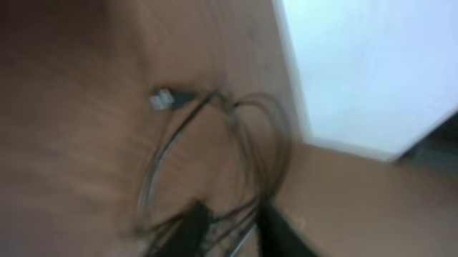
What two moves in the plane normal to the approach direction would put the TCP in line with the small plug at (161, 99)? Roughly is fine.
=> 0.06 metres left and 0.01 metres up
How far must the jaws travel forward to reach the level of the small plug at (161, 99)? Roughly is fine.
=> 0.11 metres
